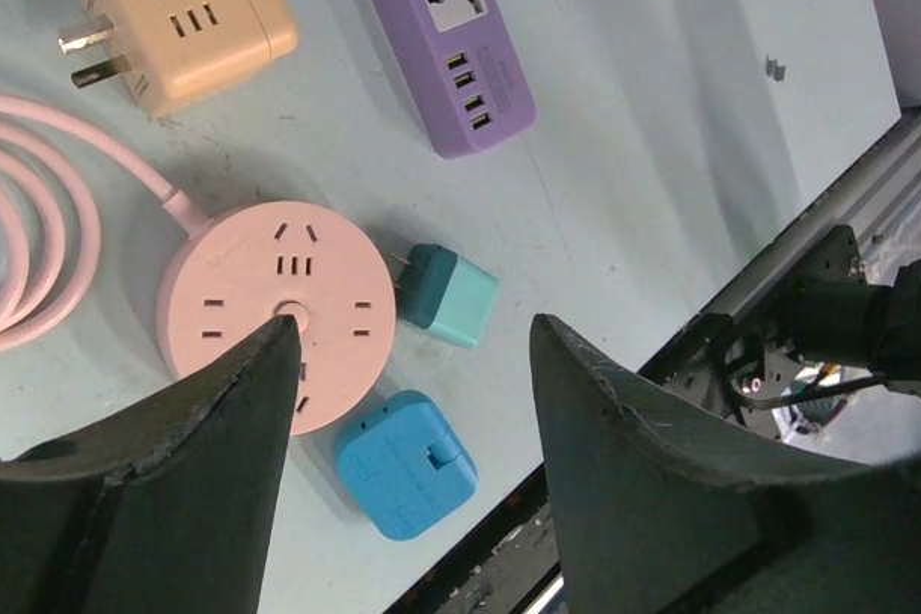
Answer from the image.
To get the blue cube socket seen at x=403, y=462 sliding away from the beige cube socket seen at x=190, y=21, which side of it do I hit, left or right, camera view?
Left

Turn this photo 90° to the right: does the blue cube socket seen at x=403, y=462 end up above or below the beige cube socket seen at x=190, y=21?
Below

